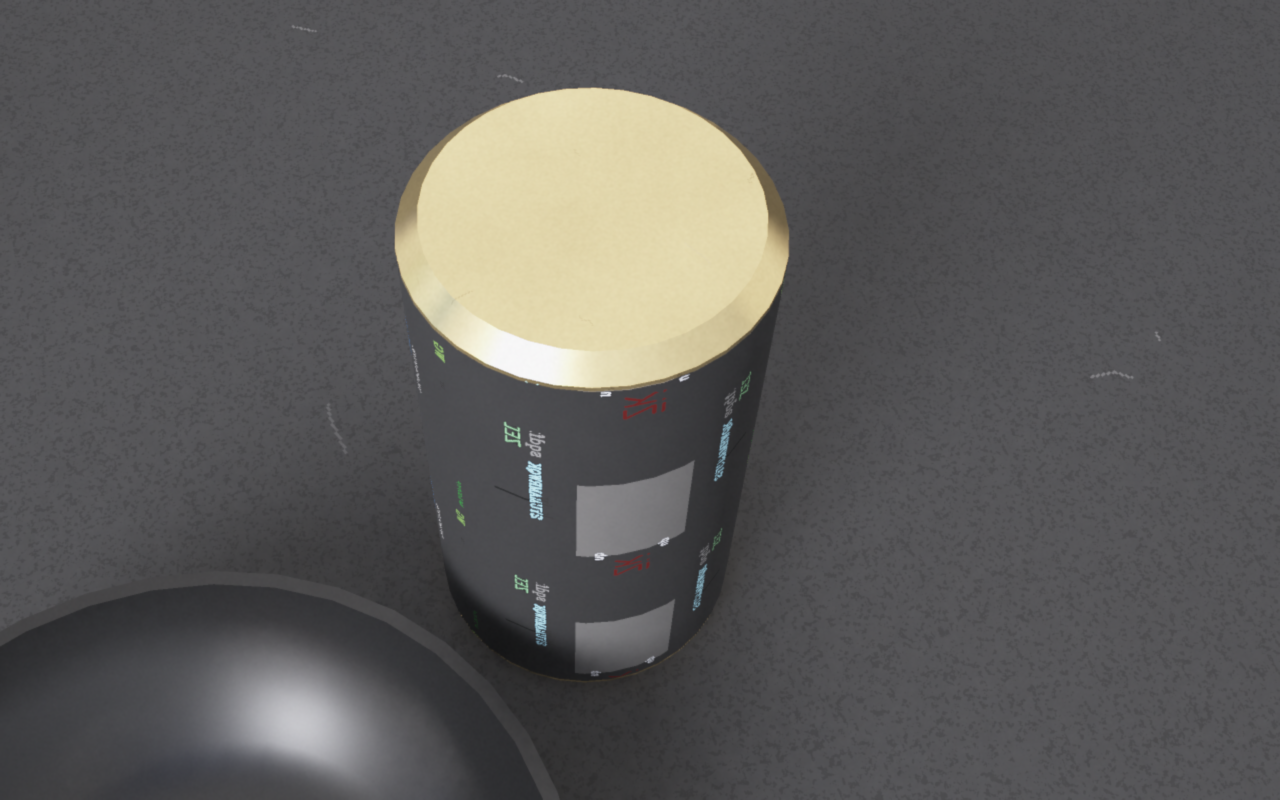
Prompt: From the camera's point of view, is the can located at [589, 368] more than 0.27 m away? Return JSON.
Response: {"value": false}

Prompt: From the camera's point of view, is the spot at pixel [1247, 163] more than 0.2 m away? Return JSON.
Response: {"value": true}

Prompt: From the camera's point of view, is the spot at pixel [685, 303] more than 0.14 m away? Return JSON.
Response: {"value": true}

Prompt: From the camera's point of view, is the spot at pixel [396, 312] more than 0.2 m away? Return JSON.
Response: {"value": true}

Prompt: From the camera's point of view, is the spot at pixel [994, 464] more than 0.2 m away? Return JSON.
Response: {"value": true}

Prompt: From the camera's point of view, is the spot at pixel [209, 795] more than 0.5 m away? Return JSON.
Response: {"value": false}

